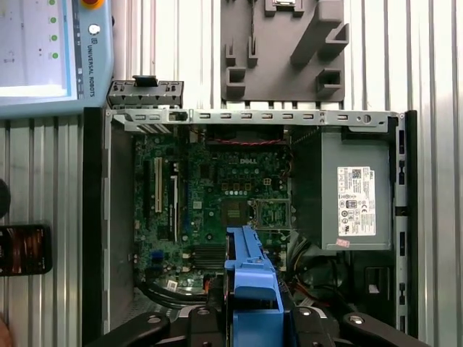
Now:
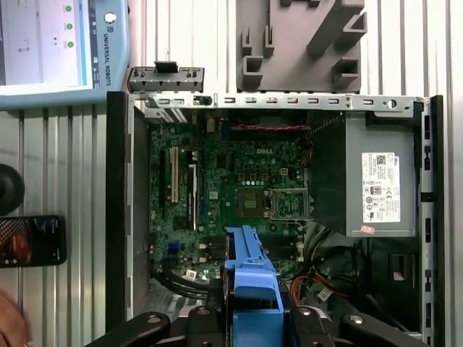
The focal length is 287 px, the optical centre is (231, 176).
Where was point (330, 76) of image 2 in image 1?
[314, 86]
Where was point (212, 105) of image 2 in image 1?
[187, 121]
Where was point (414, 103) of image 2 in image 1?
[389, 117]
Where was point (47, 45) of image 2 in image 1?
[32, 57]
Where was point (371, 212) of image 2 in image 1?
[346, 225]
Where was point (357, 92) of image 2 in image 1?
[341, 102]
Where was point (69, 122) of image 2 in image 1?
[55, 132]
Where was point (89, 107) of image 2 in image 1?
[74, 117]
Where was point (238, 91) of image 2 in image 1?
[222, 101]
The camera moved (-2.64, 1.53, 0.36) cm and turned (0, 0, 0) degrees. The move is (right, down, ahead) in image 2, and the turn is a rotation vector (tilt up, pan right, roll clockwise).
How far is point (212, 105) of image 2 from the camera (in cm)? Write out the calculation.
Same point in image 1: (187, 121)
Lens distortion: small
Without the rotation = (187, 121) rotated by (0, 0, 0) degrees = (187, 121)
Parallax in x = 187 − 212 = -25 px
Pixels from centre = 187 − 231 = -44 px
Depth = (focal length × move right − pixels from centre × move ahead) ÷ parallax = (287 × (-2.64) − (-44) × 0.36) ÷ (-25) = (-757.68 − (-15.84)) ÷ (-25) = -741.84 ÷ (-25) = 29.7 cm
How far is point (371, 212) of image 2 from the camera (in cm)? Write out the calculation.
Same point in image 1: (346, 225)
Lens distortion: small
Without the rotation = (346, 225) rotated by (0, 0, 0) degrees = (346, 225)
Parallax in x = 346 − 371 = -25 px
Pixels from centre = 346 − 231 = 115 px
Depth = (focal length × move right − pixels from centre × move ahead) ÷ parallax = (287 × (-2.64) − 115 × 0.36) ÷ (-25) = (-757.68 − 41.4) ÷ (-25) = -799.08 ÷ (-25) = 32.0 cm
